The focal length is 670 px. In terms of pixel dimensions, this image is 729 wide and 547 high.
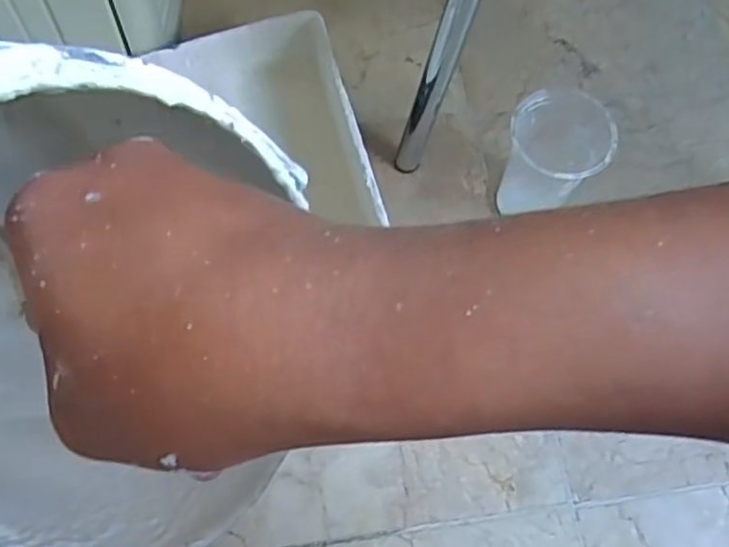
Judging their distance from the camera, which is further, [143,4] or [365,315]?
[143,4]

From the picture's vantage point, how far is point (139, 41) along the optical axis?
62.8cm

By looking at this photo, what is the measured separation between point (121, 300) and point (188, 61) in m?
0.558

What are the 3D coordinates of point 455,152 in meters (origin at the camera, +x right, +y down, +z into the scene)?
(0.093, -0.123, 0.691)

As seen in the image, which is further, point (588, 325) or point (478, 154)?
point (478, 154)

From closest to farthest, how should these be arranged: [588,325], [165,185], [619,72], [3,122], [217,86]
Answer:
[588,325] → [165,185] → [3,122] → [217,86] → [619,72]

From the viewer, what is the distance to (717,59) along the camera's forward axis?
2.417ft

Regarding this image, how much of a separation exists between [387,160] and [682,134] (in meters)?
0.305

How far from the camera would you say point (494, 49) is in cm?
73.8

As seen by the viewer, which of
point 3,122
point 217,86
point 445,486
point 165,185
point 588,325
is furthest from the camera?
point 217,86

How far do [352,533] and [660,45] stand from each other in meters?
0.603

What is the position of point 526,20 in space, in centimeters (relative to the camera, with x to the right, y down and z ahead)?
(17.9, -27.9, 75.1)

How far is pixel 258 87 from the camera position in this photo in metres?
0.669

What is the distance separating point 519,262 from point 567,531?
0.496 meters

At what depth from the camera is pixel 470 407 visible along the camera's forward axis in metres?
0.134

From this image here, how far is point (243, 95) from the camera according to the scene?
676 mm

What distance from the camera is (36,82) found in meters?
0.170

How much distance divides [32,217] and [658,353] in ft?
0.475

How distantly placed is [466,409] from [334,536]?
0.458 metres

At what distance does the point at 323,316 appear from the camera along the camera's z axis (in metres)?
0.139

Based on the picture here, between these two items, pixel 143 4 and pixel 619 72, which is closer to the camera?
pixel 143 4

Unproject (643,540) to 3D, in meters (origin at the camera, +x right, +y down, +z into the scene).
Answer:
(0.232, 0.223, 0.560)

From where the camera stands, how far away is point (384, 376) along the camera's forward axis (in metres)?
0.135
